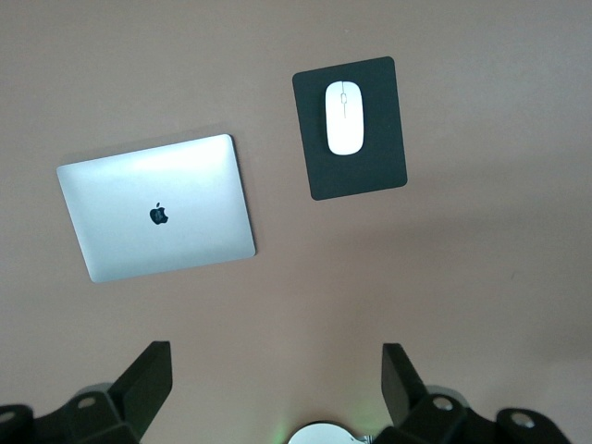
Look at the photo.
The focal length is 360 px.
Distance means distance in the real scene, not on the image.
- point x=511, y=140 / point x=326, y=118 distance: 310 mm
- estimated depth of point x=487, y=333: 668 mm
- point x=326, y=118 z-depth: 584 mm
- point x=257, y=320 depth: 667 mm
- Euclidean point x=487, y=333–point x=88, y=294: 748 mm
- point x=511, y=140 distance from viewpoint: 591 mm
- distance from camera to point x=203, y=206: 615 mm
